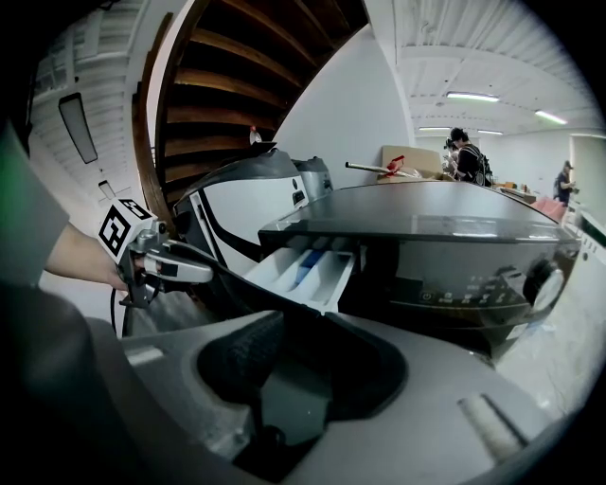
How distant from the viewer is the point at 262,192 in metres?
0.490

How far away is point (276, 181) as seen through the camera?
1.712 ft

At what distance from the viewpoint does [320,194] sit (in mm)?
1188

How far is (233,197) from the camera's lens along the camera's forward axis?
47.9 cm

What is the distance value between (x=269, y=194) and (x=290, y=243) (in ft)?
1.122

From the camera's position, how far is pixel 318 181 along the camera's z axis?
3.781 feet

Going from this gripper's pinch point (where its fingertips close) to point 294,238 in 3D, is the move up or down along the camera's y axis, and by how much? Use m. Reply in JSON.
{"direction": "up", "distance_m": 0.058}

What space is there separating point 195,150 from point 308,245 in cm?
147.9

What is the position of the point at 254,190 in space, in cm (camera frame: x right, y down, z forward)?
(-17.2, -17.9, 47.6)

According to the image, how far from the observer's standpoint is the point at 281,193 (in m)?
0.553

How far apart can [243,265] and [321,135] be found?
5.128 feet

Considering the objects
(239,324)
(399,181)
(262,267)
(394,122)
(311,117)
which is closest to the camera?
(239,324)

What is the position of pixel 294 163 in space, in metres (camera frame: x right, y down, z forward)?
(-0.064, -0.650, 1.102)

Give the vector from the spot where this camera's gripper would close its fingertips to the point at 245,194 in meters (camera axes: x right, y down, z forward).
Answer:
(-0.196, -0.219, 0.369)

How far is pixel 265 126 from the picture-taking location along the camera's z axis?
1.342 meters

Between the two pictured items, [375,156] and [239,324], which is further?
[375,156]

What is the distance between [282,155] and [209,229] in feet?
1.535

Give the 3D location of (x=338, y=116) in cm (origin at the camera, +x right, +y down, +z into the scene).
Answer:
(37.6, -130.3, 119.1)

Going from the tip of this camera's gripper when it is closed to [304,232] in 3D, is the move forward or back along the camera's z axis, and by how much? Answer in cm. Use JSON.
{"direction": "forward", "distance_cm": 11.2}

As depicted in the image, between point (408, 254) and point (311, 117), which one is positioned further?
point (311, 117)

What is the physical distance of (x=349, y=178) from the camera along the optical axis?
1486 millimetres

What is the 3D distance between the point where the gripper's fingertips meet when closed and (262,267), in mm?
125

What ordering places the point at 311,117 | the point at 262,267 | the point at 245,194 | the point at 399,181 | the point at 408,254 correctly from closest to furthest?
the point at 408,254 → the point at 262,267 → the point at 245,194 → the point at 399,181 → the point at 311,117

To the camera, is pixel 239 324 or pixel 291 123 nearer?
pixel 239 324

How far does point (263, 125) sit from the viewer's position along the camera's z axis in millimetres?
1313

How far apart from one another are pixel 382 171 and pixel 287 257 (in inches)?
37.69

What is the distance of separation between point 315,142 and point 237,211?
1.428 metres
